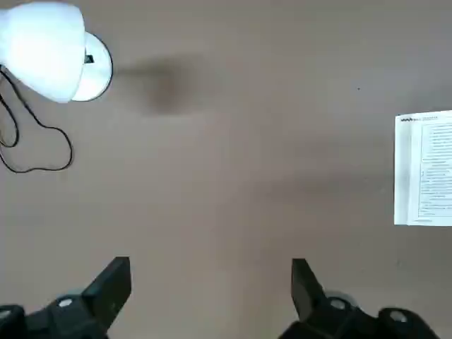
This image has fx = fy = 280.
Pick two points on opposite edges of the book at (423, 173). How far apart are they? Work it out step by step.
Physical span: about 24.2 cm
Endpoints: (423, 113), (423, 225)
Span in pixels = 225 - 113 = 112 px
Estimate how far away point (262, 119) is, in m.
0.577
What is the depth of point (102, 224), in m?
0.630
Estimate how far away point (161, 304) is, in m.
0.660
